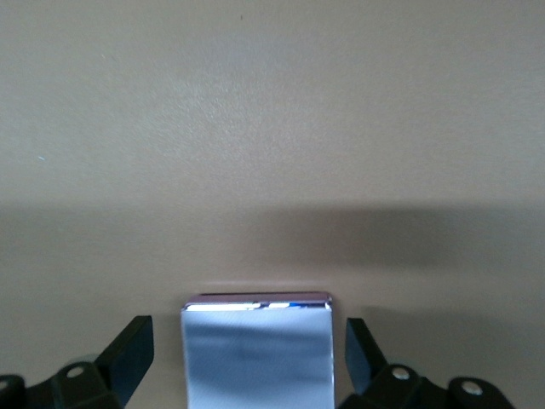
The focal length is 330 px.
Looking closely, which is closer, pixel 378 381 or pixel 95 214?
pixel 378 381

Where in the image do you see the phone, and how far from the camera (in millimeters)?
[257, 353], 160 millimeters

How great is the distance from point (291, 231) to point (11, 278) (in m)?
0.164

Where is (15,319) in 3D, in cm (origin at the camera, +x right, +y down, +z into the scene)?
(-15.1, 6.6, 19.0)

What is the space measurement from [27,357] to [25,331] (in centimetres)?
1.6

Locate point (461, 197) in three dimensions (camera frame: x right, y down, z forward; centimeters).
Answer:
(9.0, -0.4, 15.8)

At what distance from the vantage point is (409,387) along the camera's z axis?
0.098 m

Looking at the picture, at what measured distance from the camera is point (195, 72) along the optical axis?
0.166m

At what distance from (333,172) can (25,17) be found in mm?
182

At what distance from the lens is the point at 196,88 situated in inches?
6.57

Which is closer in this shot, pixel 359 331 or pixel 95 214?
pixel 359 331

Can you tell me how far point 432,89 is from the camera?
0.507 feet

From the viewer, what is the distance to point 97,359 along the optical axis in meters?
0.115

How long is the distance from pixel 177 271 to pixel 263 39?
0.416 feet

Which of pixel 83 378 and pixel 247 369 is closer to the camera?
pixel 83 378

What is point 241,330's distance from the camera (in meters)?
0.161

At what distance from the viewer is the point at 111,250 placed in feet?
0.589

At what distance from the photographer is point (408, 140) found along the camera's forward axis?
0.518 feet
